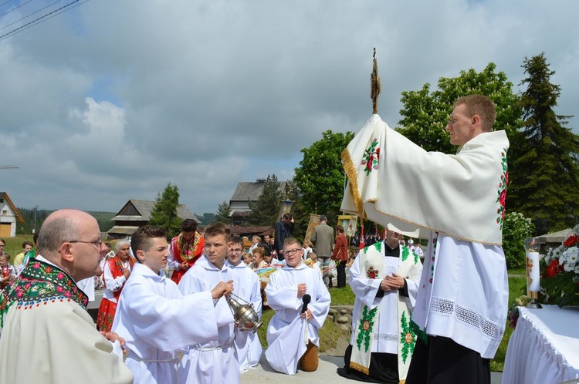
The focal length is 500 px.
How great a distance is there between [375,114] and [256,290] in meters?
4.06

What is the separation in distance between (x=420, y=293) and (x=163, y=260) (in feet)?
7.25

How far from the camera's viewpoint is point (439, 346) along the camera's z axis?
2859 mm

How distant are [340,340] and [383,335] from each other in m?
3.72

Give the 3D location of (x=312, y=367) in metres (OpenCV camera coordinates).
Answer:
(0.34, 2.60, 7.34)

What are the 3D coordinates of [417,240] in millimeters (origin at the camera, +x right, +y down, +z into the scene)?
(9602, 3626, 37219)

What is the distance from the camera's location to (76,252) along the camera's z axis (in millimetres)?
2359

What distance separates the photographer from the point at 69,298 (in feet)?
7.07

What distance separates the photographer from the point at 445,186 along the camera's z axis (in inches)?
112

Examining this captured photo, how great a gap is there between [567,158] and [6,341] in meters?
33.0

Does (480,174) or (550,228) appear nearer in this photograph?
(480,174)

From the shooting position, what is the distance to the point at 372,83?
126 inches

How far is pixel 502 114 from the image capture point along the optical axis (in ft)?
101

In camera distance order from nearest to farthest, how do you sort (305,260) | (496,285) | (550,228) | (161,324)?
(496,285) < (161,324) < (305,260) < (550,228)

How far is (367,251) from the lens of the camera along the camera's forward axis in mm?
7133

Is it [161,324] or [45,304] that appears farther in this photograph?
[161,324]

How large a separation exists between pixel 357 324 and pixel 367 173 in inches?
176

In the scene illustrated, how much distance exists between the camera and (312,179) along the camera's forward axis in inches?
1736

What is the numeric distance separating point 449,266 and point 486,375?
27.4 inches

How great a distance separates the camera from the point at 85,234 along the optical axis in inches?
94.1

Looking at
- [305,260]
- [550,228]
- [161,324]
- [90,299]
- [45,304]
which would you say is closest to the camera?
[45,304]

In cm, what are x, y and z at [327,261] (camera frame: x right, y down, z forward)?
(121, 222, 1574)

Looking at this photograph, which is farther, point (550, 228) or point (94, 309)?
point (550, 228)
